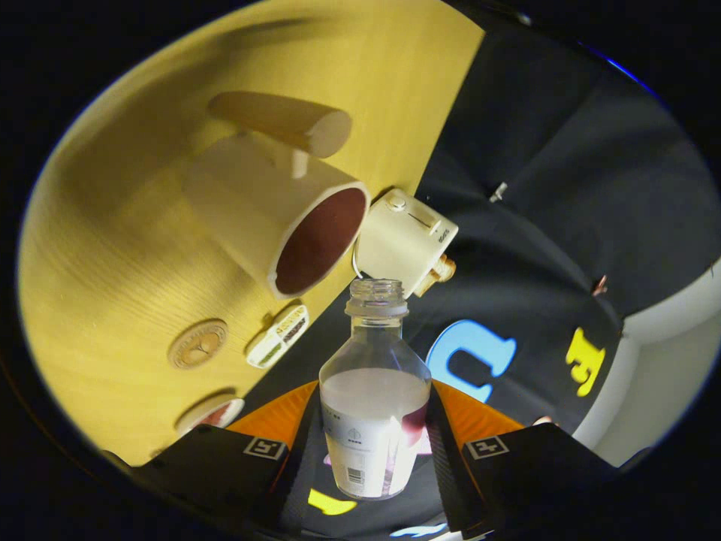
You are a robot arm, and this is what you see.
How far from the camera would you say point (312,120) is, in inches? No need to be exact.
roughly 3 in
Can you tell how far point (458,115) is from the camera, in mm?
roughly 779 mm
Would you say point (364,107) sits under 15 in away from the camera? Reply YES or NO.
YES
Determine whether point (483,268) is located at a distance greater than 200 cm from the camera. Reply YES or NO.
NO
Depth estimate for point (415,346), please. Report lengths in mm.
roughly 712 mm
